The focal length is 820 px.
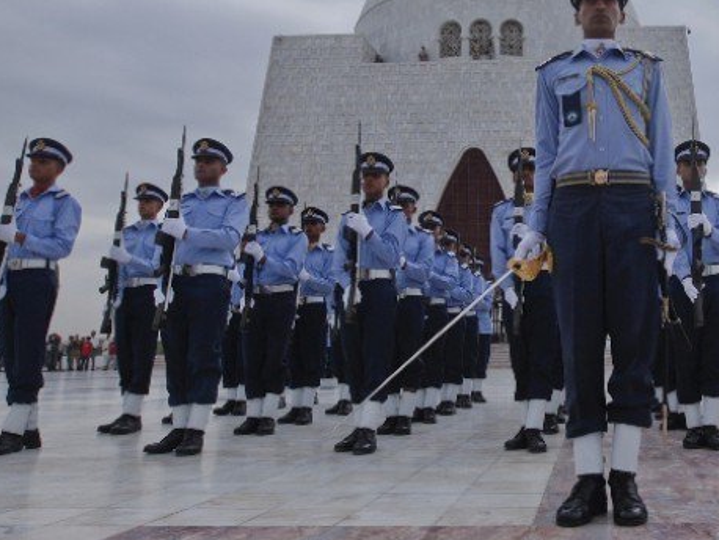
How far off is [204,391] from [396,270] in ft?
5.67

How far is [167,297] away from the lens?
19.4 ft

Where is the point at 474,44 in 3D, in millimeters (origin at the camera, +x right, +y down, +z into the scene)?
(4968, -9678, 35360)

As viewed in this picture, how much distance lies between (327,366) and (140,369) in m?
9.34

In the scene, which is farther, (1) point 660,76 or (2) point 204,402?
(2) point 204,402

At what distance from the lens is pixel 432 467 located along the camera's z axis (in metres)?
4.80

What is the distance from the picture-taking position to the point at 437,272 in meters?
9.39

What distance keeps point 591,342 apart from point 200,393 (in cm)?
319

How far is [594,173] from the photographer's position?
340 cm

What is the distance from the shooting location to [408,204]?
9222mm

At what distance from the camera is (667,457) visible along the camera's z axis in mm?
4974

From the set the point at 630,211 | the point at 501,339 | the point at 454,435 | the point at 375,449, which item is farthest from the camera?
the point at 501,339

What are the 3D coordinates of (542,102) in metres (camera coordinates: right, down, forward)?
(0.83, -0.75, 3.69)

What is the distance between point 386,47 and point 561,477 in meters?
34.7

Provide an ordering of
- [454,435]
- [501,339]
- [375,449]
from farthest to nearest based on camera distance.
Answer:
1. [501,339]
2. [454,435]
3. [375,449]

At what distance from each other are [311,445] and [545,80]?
354cm

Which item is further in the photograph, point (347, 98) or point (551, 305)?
point (347, 98)

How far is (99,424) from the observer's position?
7901 millimetres

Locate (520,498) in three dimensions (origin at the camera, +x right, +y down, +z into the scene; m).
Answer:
(0.71, 1.01, 3.60)

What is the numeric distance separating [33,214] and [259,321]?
7.11ft

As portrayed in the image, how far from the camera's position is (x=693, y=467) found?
14.7 ft

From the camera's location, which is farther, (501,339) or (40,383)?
(501,339)

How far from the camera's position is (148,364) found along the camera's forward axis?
7.32 metres
